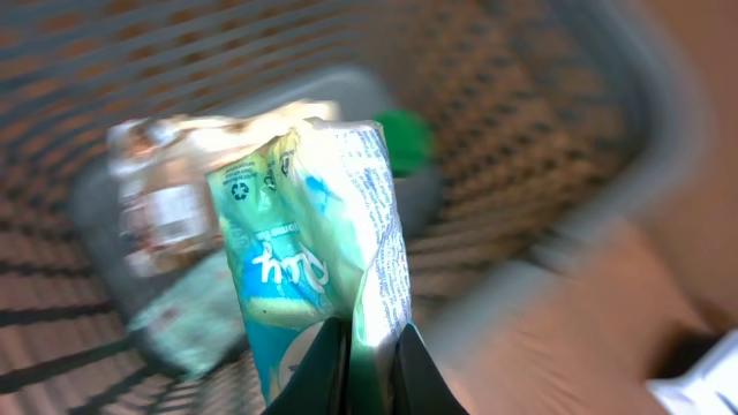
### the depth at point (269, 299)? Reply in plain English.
The camera is 9.8 centimetres from point (269, 299).

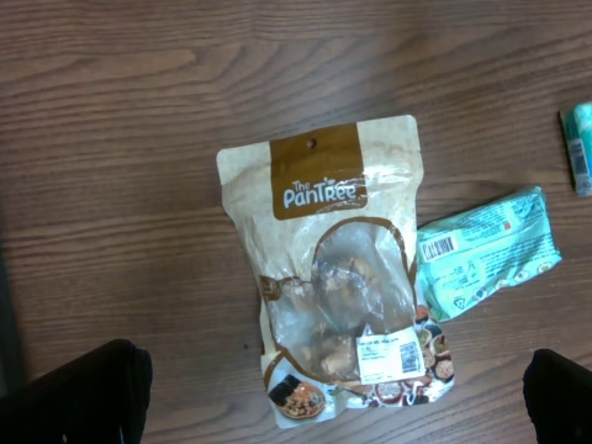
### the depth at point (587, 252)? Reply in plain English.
The camera is 33.0 centimetres from point (587, 252).

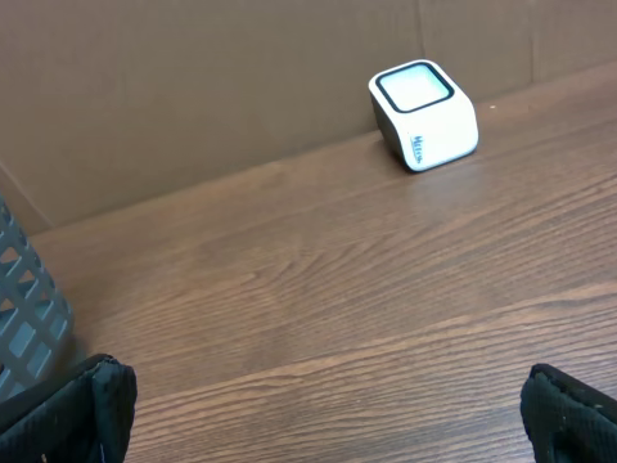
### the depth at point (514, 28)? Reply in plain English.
The camera is 54.1 centimetres from point (514, 28).

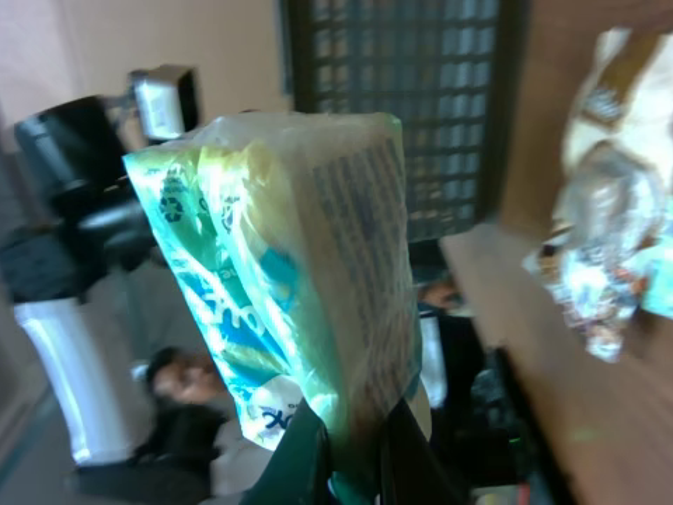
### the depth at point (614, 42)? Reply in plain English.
The camera is 34.0 centimetres from point (614, 42).

